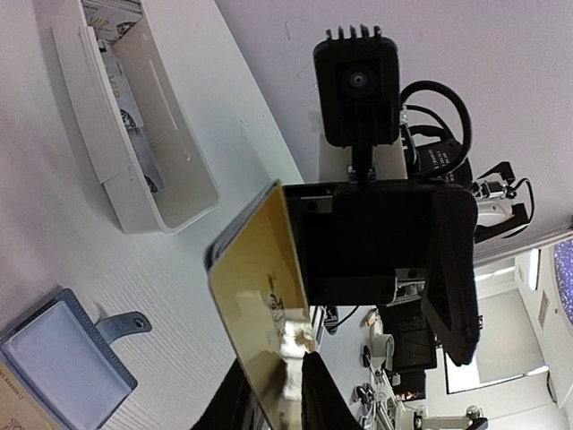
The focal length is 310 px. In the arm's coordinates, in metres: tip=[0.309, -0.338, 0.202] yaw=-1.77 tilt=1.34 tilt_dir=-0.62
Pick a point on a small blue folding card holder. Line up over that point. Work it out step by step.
Small blue folding card holder: pixel (58, 354)
Going straight down, the gripper lands at: (63, 358)
Error right in the image ≈ -0.005 m
Error up in the image ≈ 0.002 m
Image right, in the arm's axes = (cos(yaw), sin(yaw)) = (cos(-1.77), sin(-1.77)) = (-0.198, -0.980)
Image up, in the arm's axes = (-sin(yaw), cos(yaw)) = (0.980, -0.198)
Move = error right * image right + error up * image up = -0.005 * (-0.198, -0.980) + 0.002 * (0.980, -0.198) = (0.003, 0.005) m
Target = tip + move = (0.309, -0.338) + (0.003, 0.005) = (0.312, -0.333) m
Distance to move = sqrt(0.003^2 + 0.005^2) = 0.006 m
Lined up already (within 0.02 m)? 0.006 < 0.02, so yes
